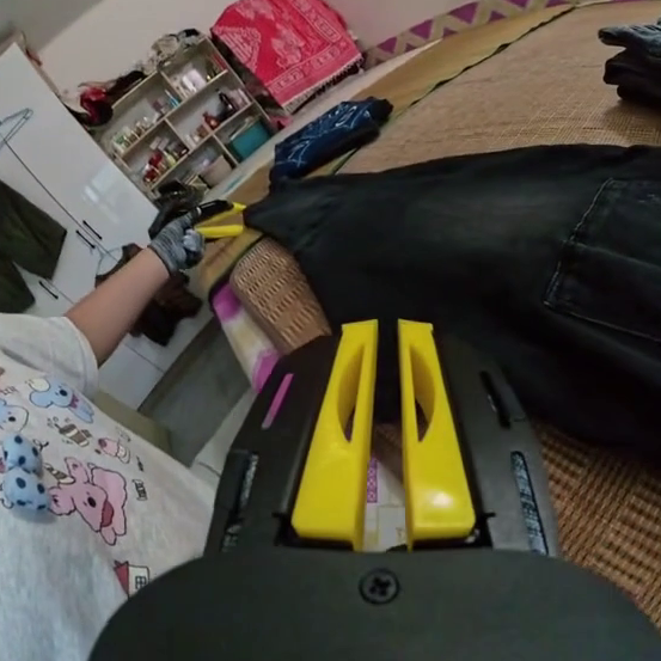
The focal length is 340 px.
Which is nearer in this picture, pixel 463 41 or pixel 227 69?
pixel 463 41

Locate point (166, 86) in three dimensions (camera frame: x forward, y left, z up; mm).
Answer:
(2408, 1555, 2117)

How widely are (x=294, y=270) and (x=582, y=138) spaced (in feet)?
1.554

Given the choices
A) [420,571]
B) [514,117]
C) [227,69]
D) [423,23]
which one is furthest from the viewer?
[227,69]

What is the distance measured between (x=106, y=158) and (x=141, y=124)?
2.167ft

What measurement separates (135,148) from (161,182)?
0.397 metres

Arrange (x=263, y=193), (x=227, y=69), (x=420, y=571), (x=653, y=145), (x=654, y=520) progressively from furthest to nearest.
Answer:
(x=227, y=69) > (x=263, y=193) > (x=653, y=145) > (x=654, y=520) > (x=420, y=571)

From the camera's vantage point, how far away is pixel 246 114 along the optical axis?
2.743 metres

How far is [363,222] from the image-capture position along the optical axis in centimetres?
47.7

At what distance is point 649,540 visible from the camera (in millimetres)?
107

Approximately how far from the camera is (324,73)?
96.34 inches

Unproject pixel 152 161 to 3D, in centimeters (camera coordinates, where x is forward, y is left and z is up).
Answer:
(262.6, 163.8, 145.9)

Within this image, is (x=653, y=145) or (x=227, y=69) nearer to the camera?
(x=653, y=145)

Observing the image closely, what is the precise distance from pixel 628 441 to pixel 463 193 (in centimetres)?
34.1

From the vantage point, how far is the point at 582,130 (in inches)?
13.05

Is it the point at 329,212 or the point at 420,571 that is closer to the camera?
the point at 420,571

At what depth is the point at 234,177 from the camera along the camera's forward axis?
2.229 m

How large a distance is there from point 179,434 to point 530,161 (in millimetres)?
2564

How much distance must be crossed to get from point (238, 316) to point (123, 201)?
232.4 centimetres

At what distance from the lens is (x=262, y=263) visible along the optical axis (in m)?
0.651

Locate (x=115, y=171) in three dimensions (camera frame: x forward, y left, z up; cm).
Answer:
(211.2, 163.6, 113.7)

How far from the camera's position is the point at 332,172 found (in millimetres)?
785

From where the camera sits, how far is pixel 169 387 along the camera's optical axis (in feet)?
9.475
